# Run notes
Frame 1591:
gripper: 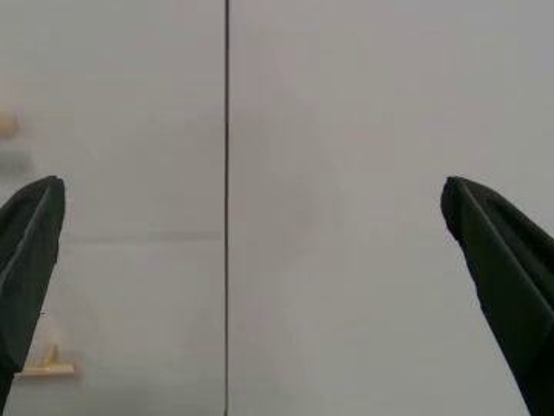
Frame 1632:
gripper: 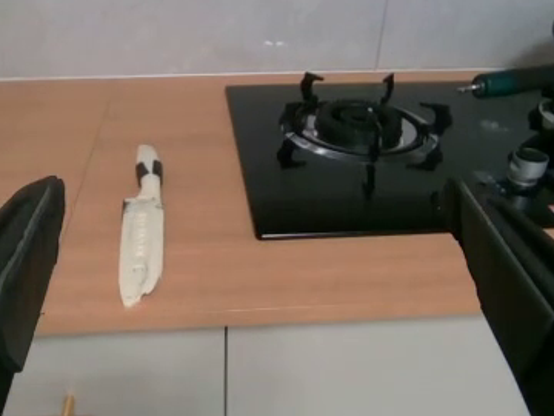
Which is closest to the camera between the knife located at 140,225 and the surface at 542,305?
The surface at 542,305.

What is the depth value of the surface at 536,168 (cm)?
58.5 cm.

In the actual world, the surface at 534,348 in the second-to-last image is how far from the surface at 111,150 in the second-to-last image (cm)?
28.7 cm.

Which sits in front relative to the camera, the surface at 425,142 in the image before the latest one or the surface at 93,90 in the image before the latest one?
The surface at 93,90 in the image before the latest one.

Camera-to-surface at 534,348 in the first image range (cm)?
9.6 cm.

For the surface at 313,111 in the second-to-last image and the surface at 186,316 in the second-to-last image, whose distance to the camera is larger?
The surface at 186,316 in the second-to-last image.

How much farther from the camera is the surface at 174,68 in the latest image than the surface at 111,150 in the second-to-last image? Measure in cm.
55.9 cm.

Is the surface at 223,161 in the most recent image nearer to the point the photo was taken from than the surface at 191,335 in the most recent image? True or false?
False.

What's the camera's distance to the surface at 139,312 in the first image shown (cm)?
42.7 cm.

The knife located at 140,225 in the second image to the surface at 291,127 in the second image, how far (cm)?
27.0 cm.

